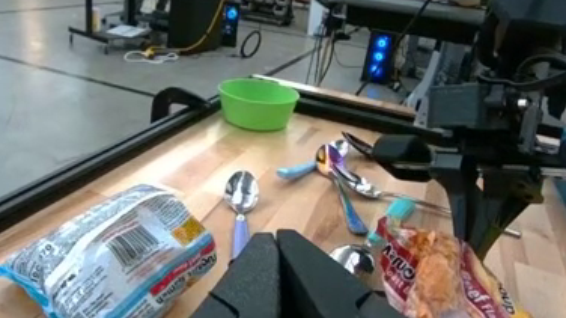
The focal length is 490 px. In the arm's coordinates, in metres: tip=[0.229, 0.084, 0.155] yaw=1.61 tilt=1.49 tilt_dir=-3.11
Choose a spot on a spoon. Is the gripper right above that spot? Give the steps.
Spoon: pixel (241, 184)
Where the gripper would land: below the picture
Offset right in the picture ≈ 0.017 m
Offset up in the picture ≈ 0.359 m
Picture right, in the arm's axes = (cos(yaw), sin(yaw)) = (cos(1.61), sin(1.61)) = (-0.039, 0.999)
Picture up, in the arm's axes = (-sin(yaw), cos(yaw)) = (-0.999, -0.039)
Move = offset right · picture right + offset up · picture up = 0.017 · (-0.039, 0.999) + 0.359 · (-0.999, -0.039) = (-0.359, 0.003) m
Goal = tip + move = (0.229, 0.084) + (-0.359, 0.003) = (-0.130, 0.087) m
Length of the move = √((-0.359)² + 0.003²) = 0.359 m
Lined up (within 0.02 m)? 0.359 ≥ 0.02, so no
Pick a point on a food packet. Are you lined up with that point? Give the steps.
Food packet: pixel (110, 267)
Where the gripper would land: below the picture
Offset right in the picture ≈ -0.072 m
Offset up in the picture ≈ 0.155 m
Picture right, in the arm's axes = (cos(yaw), sin(yaw)) = (cos(1.61), sin(1.61)) = (-0.039, 0.999)
Picture up, in the arm's axes = (-sin(yaw), cos(yaw)) = (-0.999, -0.039)
Move = offset right · picture right + offset up · picture up = -0.072 · (-0.039, 0.999) + 0.155 · (-0.999, -0.039) = (-0.152, -0.078) m
Goal = tip + move = (0.229, 0.084) + (-0.152, -0.078) = (0.077, 0.006) m
Length of the move = √((-0.152)² + (-0.078)²) = 0.171 m
Lined up (within 0.02 m)? 0.171 ≥ 0.02, so no
